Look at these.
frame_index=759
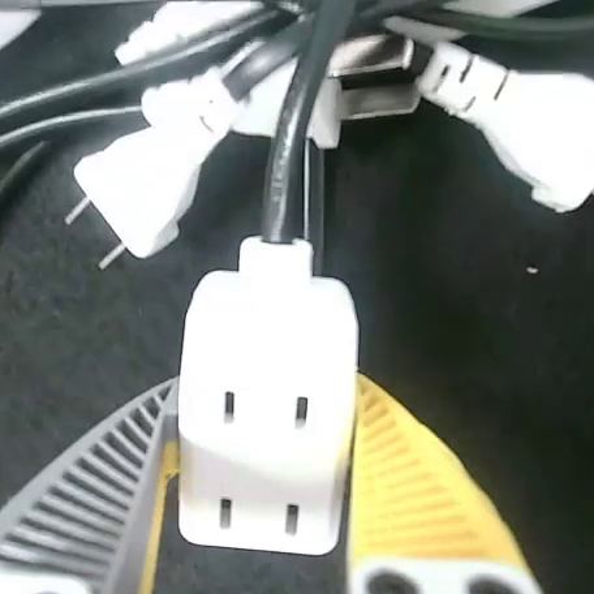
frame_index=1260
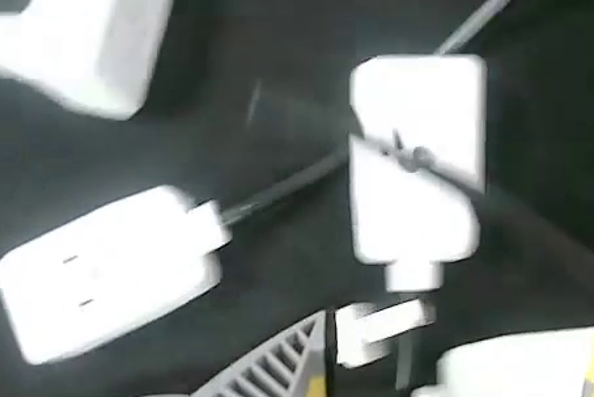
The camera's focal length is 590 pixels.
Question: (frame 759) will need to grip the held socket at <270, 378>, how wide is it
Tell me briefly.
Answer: Probably around 31 mm.

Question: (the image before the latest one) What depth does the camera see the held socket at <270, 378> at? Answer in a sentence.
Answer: The held socket at <270, 378> sits about 103 mm away.

